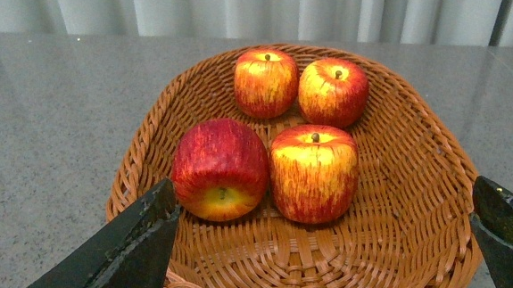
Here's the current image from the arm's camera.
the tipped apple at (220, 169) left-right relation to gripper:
Left
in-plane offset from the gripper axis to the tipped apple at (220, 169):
2.0 inches to the left, 3.1 inches down
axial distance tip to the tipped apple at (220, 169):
4.0 inches
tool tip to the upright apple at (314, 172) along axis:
4.2 inches
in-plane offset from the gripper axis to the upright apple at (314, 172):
0.4 inches to the right, 3.4 inches down
